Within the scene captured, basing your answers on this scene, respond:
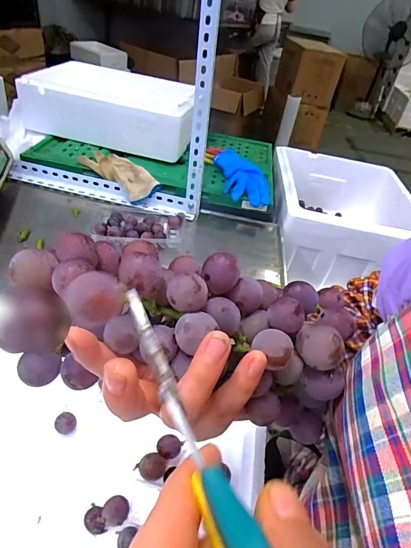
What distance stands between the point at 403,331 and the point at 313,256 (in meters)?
0.67

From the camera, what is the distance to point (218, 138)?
41.15 inches

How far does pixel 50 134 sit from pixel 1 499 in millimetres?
824

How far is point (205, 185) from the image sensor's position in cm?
83.2

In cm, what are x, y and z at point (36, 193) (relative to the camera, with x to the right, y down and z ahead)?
(-36.8, -17.6, 78.6)

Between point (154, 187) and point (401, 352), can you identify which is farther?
point (154, 187)

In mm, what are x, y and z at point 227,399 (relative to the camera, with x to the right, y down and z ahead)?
(12, 71, 204)

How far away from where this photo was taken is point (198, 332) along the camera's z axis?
194mm

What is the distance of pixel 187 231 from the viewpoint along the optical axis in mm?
754

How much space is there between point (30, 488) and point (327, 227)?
696mm

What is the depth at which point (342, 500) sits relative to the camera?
0.728 ft

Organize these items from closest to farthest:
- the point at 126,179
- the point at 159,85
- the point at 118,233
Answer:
the point at 118,233 → the point at 126,179 → the point at 159,85

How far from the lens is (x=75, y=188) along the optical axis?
0.81 meters

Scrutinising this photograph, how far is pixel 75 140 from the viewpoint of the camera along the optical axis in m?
0.90

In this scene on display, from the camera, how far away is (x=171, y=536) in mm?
113

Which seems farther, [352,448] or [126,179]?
[126,179]

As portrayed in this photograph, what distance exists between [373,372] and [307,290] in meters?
0.07

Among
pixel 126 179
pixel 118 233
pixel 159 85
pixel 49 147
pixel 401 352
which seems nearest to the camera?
pixel 401 352

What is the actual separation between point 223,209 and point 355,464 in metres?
0.68

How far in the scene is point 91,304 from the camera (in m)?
0.15

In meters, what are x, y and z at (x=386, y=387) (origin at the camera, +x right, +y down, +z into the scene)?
(0.096, 0.060, 0.191)

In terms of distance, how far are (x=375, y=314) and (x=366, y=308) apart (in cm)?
1.1

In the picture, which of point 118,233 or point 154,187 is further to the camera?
point 154,187
